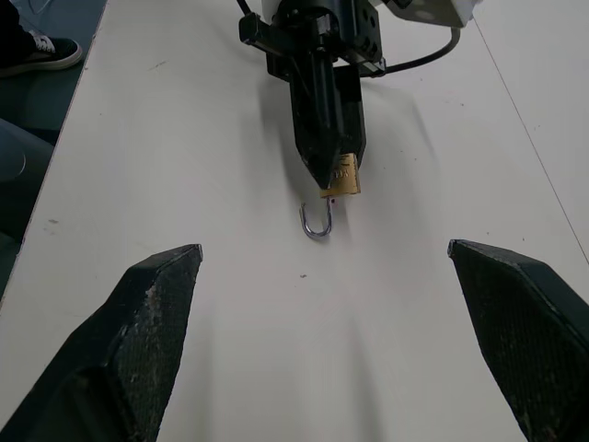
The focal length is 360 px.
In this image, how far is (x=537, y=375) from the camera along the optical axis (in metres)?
0.068

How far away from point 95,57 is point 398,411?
29.3 cm

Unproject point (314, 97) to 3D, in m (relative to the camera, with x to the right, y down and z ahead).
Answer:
(0.013, -0.064, 0.187)

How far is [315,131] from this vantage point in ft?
0.647

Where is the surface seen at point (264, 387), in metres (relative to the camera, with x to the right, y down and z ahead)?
(-0.012, 0.082, 0.179)

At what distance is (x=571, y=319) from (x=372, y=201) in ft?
0.638

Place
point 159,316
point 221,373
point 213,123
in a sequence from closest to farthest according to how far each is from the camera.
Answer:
point 159,316
point 221,373
point 213,123

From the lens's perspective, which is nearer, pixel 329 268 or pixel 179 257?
pixel 179 257

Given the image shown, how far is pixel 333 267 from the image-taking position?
0.722ft

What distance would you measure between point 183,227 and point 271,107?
0.382ft

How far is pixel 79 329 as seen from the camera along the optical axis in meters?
0.062

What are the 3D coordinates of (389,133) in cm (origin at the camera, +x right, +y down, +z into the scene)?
(7.9, -6.9, 28.7)

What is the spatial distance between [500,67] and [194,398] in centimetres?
40.8

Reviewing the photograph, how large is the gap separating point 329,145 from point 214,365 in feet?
0.413

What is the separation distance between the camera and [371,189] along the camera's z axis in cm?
25.7

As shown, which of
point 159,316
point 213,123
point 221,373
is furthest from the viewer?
point 213,123

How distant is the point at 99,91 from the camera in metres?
0.236

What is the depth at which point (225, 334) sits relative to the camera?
185 millimetres

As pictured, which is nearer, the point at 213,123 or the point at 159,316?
the point at 159,316

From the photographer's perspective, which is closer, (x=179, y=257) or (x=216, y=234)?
(x=179, y=257)

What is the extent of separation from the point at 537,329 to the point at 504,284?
1.1 cm

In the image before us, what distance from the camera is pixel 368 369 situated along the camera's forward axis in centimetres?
19.8

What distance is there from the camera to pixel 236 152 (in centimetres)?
24.1
